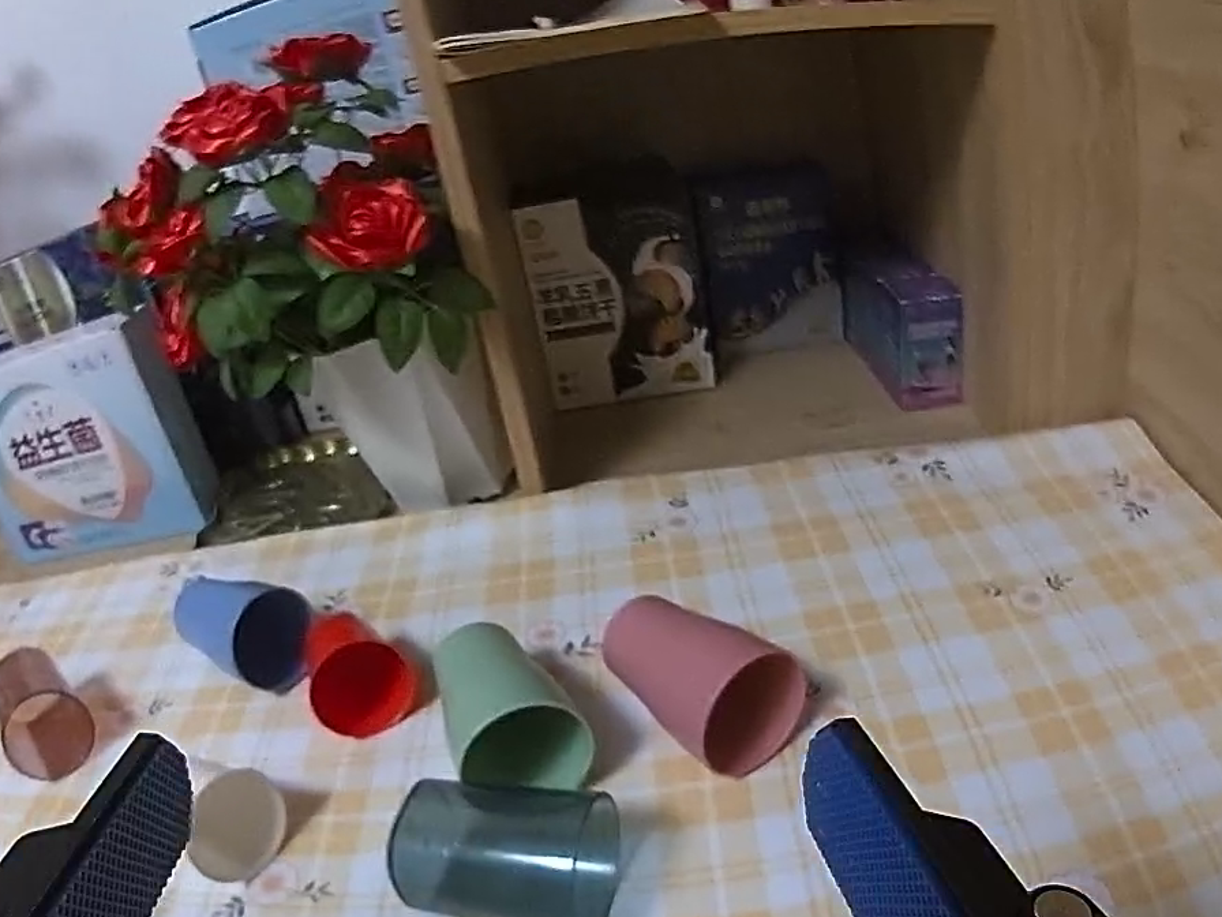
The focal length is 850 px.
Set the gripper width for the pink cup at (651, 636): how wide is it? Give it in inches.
Best guess: 2.4 inches.
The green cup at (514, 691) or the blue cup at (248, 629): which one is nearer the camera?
The green cup is closest.
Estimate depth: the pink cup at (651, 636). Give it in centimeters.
The depth is 44.1 centimeters.
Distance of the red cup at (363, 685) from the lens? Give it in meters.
0.515 meters or so.
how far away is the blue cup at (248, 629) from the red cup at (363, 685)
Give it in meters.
That's roughly 0.093 meters.
